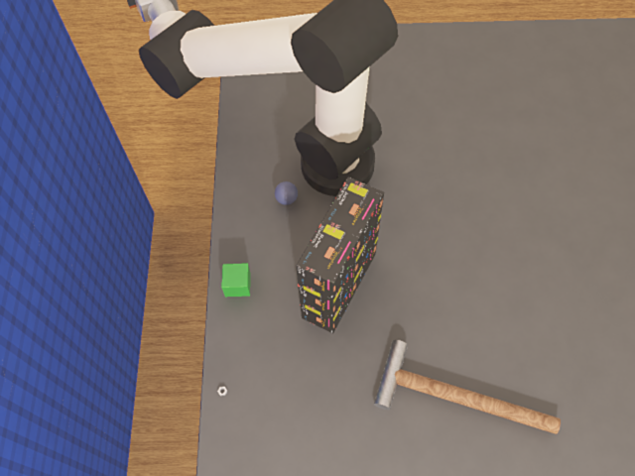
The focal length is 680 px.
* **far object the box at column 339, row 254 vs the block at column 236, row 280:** block
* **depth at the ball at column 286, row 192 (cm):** 122.6
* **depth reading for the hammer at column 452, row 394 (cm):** 107.2
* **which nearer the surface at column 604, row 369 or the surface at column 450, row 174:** surface at column 604, row 369
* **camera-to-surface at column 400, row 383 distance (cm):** 108.8
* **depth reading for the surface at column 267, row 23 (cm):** 103.6
